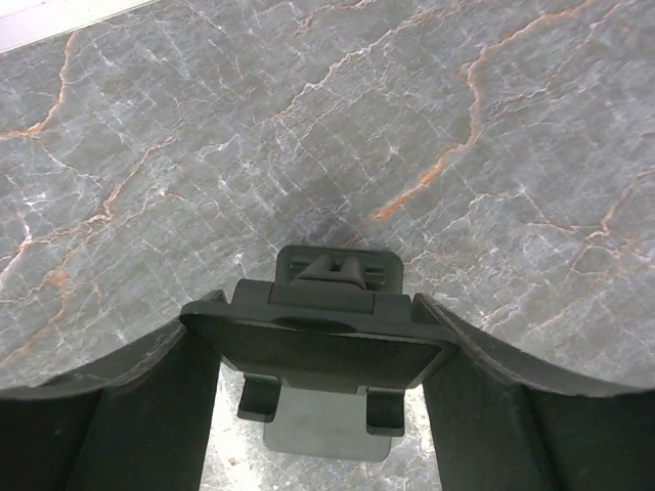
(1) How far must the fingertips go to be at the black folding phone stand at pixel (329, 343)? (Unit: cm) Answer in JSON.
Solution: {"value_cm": 4.6}
